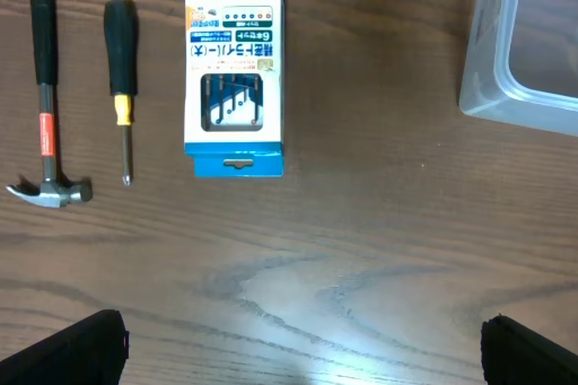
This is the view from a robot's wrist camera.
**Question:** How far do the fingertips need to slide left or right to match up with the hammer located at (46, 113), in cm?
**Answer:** left by 21.8 centimetres

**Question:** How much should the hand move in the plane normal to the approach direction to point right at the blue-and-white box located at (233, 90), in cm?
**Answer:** left by 5.7 centimetres, up by 2.4 centimetres

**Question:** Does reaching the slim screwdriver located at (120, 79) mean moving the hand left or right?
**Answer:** left

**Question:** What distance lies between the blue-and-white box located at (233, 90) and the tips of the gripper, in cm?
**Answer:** 23.9 centimetres

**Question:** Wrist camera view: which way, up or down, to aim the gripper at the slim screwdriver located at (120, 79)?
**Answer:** up

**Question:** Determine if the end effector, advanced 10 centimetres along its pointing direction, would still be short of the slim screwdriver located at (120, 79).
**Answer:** yes

